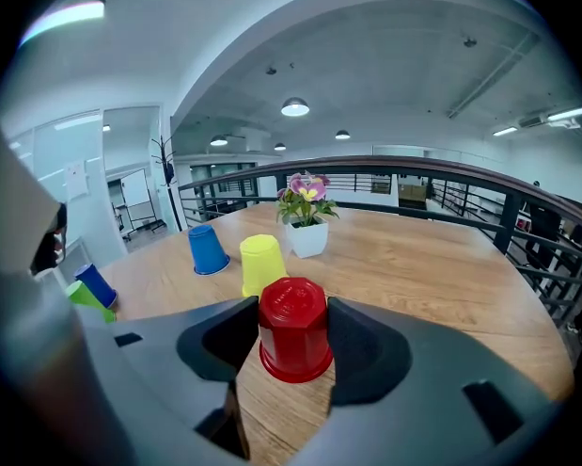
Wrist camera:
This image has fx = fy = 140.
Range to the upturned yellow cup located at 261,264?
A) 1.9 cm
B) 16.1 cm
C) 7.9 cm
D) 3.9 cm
B
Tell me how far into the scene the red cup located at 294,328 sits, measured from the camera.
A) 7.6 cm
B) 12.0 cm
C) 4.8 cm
A
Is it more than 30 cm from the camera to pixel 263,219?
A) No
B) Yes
B
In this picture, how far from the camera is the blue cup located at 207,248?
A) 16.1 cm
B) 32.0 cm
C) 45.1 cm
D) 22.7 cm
D
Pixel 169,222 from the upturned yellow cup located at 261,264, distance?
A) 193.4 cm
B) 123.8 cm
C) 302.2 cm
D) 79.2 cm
C
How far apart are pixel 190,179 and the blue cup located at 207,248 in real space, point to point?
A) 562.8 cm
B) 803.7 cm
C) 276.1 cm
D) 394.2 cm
A
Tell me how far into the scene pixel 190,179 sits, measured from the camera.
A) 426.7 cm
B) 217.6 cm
A
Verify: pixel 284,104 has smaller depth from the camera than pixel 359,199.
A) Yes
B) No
A
